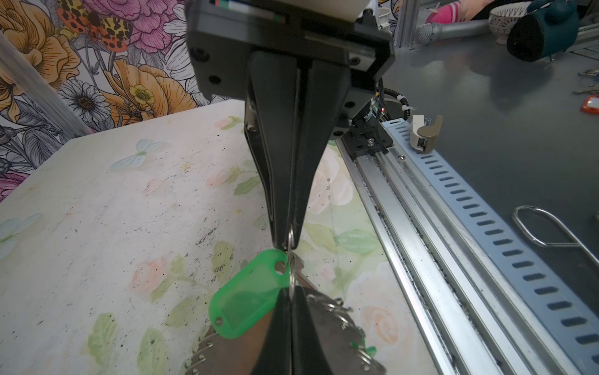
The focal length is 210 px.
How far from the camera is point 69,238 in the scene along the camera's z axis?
33.1 centimetres

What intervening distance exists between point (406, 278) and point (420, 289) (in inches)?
0.63

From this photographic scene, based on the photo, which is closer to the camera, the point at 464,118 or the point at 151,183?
the point at 464,118

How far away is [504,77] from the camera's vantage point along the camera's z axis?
1.322ft

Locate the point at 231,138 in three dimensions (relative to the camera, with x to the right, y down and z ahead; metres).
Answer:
(-0.128, -0.082, 0.442)

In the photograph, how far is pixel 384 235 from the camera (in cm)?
24.1

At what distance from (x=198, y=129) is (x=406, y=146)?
44.1cm

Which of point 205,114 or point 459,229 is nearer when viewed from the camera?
point 459,229

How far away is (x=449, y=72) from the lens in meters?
0.456

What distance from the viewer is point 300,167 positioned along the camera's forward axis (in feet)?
0.306

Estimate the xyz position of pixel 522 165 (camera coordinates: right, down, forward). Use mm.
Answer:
(293, -18, 266)

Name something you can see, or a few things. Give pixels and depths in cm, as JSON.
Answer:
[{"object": "aluminium rail", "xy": [421, 247], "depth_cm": 22.5}]

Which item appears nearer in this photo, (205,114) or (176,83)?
(205,114)

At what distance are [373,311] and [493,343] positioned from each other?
0.090m

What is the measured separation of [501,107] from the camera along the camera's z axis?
1.137 ft

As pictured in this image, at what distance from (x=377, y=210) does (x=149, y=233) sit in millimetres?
324

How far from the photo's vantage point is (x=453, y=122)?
1.137 ft

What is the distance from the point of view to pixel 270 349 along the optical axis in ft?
0.206
